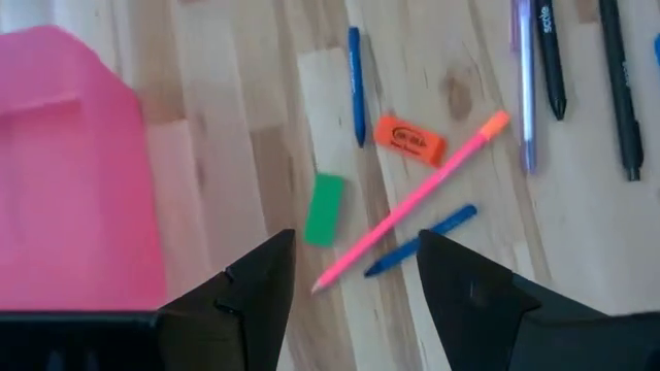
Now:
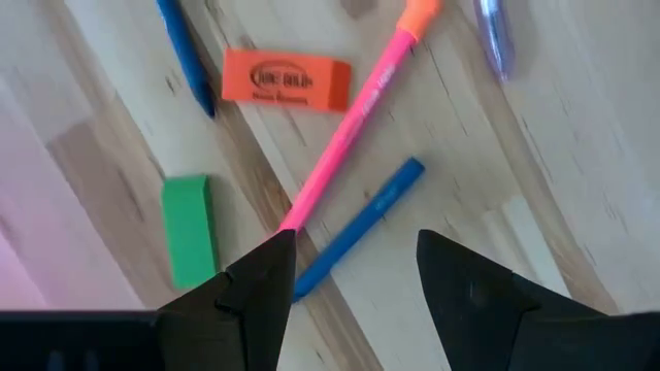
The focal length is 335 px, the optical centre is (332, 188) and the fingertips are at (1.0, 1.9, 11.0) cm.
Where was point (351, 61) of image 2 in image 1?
[447, 141]
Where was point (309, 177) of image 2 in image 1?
[406, 198]
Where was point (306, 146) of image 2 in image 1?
[409, 180]
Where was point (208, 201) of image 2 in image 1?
[341, 194]
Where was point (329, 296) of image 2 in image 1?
[395, 276]
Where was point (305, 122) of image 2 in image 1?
[412, 166]
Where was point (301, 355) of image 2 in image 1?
[363, 312]
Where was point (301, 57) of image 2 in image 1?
[423, 131]
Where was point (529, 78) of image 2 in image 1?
[543, 180]
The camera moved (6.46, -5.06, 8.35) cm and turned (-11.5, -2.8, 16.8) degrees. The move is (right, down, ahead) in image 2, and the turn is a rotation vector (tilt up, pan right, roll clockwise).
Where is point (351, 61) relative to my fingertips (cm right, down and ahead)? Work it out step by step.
In image 1: (447, 141)
Lens distortion: small
Corrected for the turn = (447, 141) rotated by (11.5, 2.8, -16.8) degrees = (443, 32)
Parallax in x = 443 - 351 = 92 px
Pixels from centre = 443 - 332 = 111 px
Depth = (focal length * move right - pixels from centre * move ahead) / parallax = (335 * 6.46 - 111 * 8.35) / 92 = (2164.1 - 926.85) / 92 = 1237.25 / 92 = 13.4 cm
Right of the camera = (x - centre x) * depth / focal length = (351 - 332) * 13.4 / 335 = 0.8 cm
Down from the camera = (y - centre y) * depth / focal length = (61 - 188) * 13.4 / 335 = -5.1 cm
Offset = (right, down, depth) - fingertips = (0.8, -5.1, 13.4) - (1.0, 1.9, 11.0) = (-0.2, -7.0, 2.4) cm
Between the fingers? no
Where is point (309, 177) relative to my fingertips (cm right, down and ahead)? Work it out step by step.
In image 1: (406, 198)
Lens distortion: small
Corrected for the turn = (406, 198) rotated by (11.5, 2.8, -16.8) degrees = (415, 106)
Parallax in x = 415 - 309 = 106 px
Pixels from centre = 415 - 332 = 83 px
Depth = (focal length * move right - pixels from centre * move ahead) / parallax = (335 * 6.46 - 83 * 8.35) / 106 = (2164.1 - 693.05) / 106 = 1471.05 / 106 = 13.9 cm
Right of the camera = (x - centre x) * depth / focal length = (309 - 332) * 13.9 / 335 = -1.0 cm
Down from the camera = (y - centre y) * depth / focal length = (177 - 188) * 13.9 / 335 = -0.5 cm
Offset = (right, down, depth) - fingertips = (-1.0, -0.5, 13.9) - (1.0, 1.9, 11.0) = (-2.0, -2.4, 2.9) cm
Between the fingers? no
